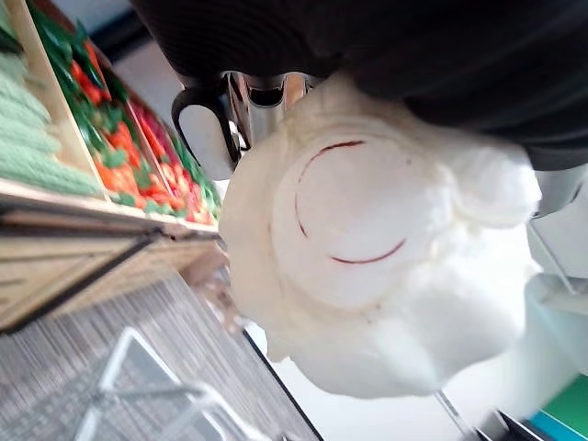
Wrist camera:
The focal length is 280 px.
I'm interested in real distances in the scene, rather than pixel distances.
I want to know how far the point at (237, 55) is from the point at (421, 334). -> 83mm
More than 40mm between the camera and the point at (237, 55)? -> yes
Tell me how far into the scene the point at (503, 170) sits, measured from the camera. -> 57mm
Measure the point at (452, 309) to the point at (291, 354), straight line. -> 40mm
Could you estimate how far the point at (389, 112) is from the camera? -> 61mm
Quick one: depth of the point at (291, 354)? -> 73mm
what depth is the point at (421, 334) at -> 65mm
